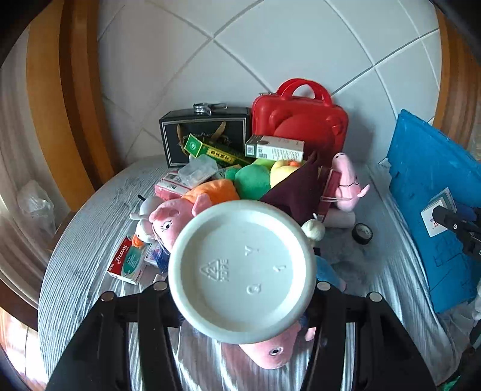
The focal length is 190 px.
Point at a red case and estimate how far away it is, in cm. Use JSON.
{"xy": [318, 122], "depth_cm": 44.6}
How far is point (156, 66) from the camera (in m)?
0.45
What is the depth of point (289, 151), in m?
0.40
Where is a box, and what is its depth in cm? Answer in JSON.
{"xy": [264, 147], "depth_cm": 41.7}
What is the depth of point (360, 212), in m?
0.45
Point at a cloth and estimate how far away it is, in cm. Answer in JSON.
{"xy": [386, 266], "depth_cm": 31.0}
